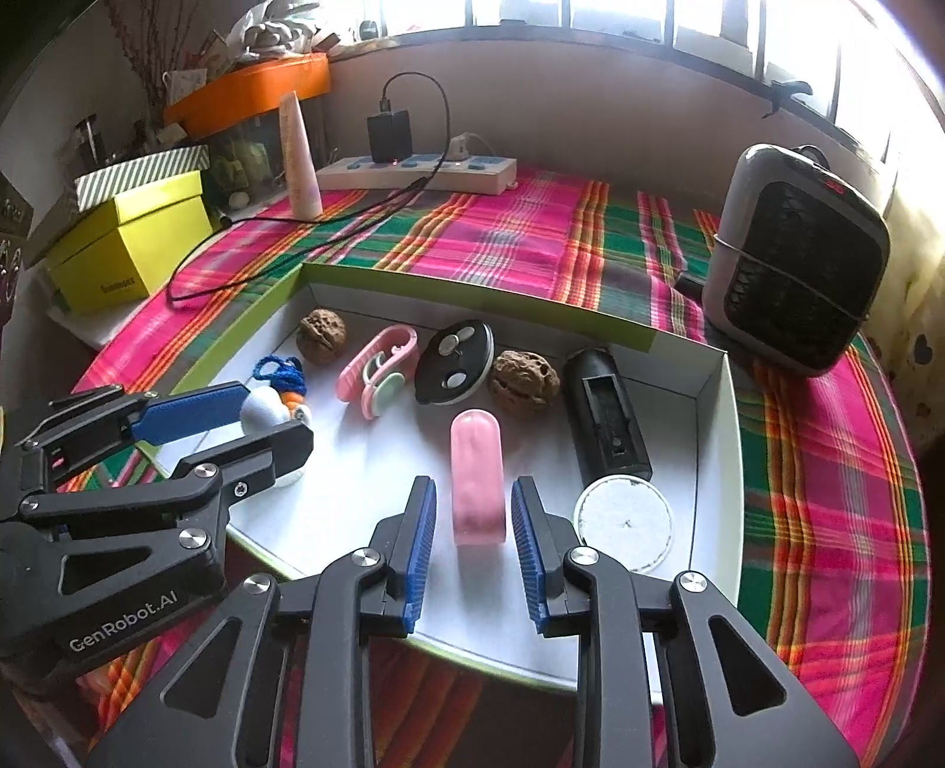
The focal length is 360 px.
What is the maximum extent of the pink capsule case @ [476, 473]? (Unit: cm) 4.9
Jaw opening for the pink capsule case @ [476, 473]? (Unit: cm) 1.8
Give me the depth of the white round lid @ [623, 523]. (Unit: cm) 9.8
How much distance separates the camera from the pink capsule case @ [476, 473]? (Unit: cm) 12.1
